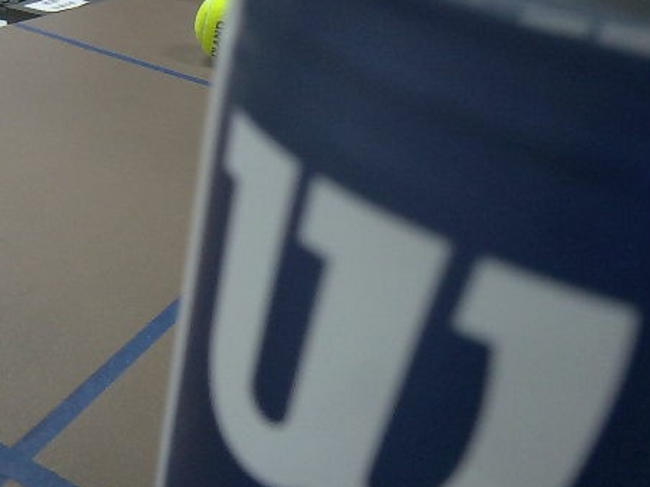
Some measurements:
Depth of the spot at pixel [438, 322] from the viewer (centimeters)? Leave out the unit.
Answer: 10.1
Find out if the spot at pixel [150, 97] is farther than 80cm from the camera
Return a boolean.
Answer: false
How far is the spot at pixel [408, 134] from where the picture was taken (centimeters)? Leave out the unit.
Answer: 9.1
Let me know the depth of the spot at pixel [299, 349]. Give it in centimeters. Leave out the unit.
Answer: 10.3
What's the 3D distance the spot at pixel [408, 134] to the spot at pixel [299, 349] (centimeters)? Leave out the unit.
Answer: 3.7
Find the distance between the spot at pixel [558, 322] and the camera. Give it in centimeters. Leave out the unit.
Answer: 9.2
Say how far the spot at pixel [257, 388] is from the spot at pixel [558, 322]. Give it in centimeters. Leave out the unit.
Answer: 4.6
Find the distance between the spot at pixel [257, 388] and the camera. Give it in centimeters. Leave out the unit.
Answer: 10.7
